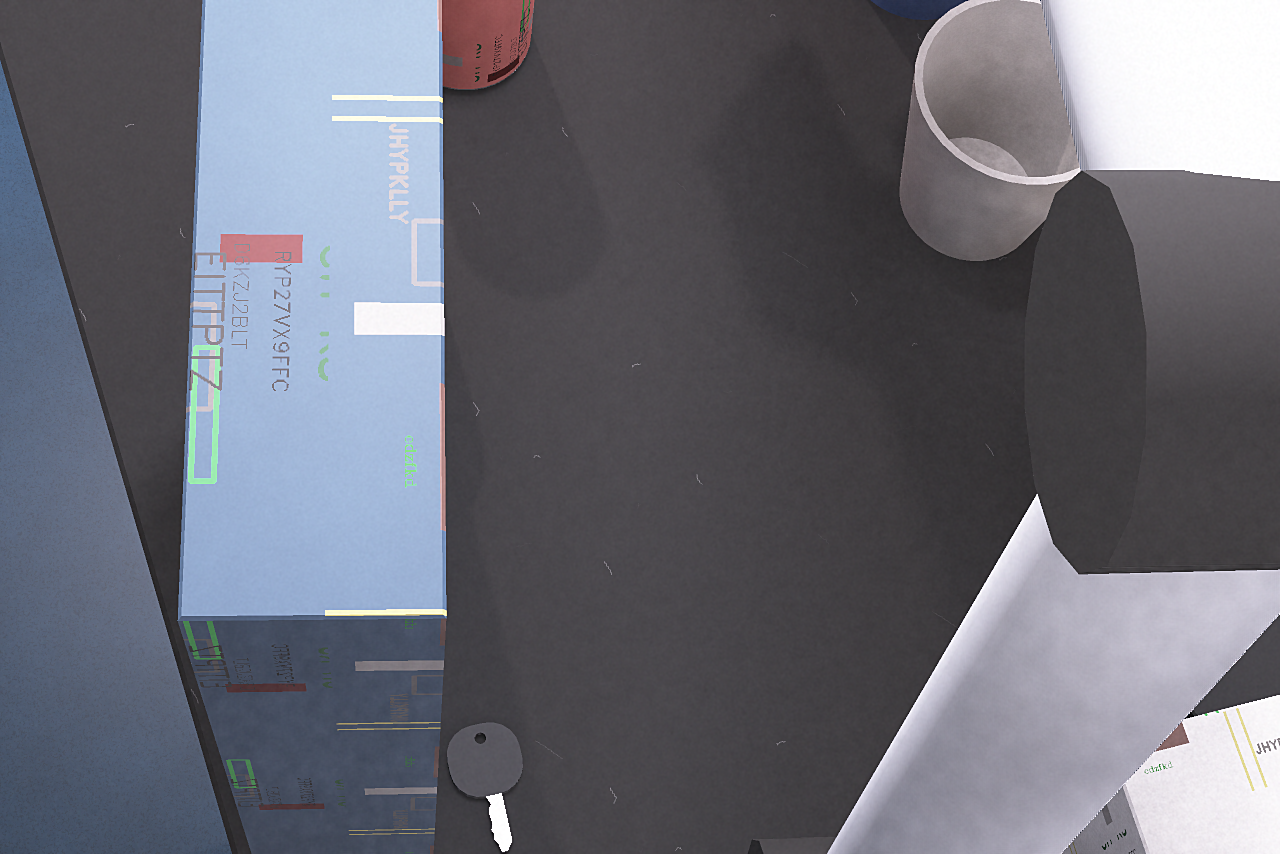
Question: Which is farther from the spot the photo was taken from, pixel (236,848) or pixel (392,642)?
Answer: pixel (236,848)

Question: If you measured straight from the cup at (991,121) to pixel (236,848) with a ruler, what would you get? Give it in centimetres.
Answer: 40.0

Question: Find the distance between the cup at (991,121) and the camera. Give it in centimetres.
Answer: 88.2

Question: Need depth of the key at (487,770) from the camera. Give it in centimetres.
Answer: 77.8

